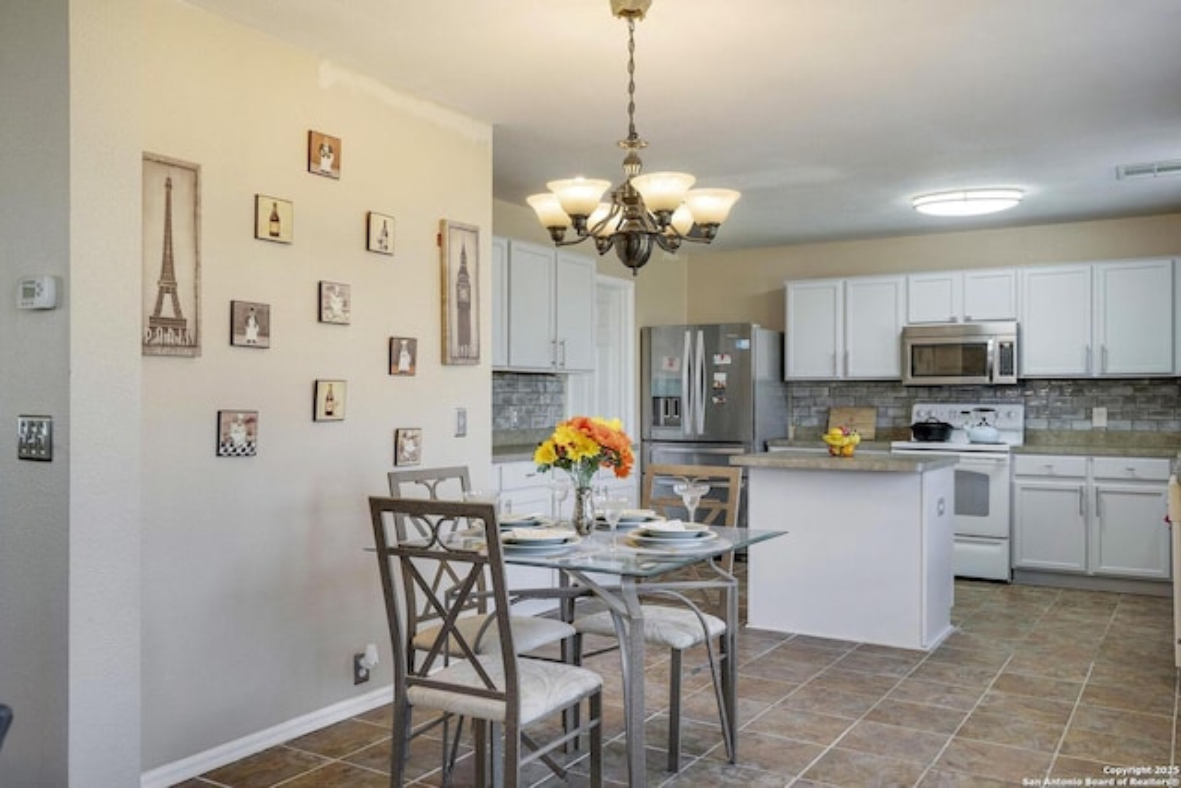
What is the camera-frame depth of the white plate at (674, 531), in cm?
290.3
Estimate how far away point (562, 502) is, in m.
3.150
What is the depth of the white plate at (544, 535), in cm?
282.9
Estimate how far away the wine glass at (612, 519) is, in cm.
308.6
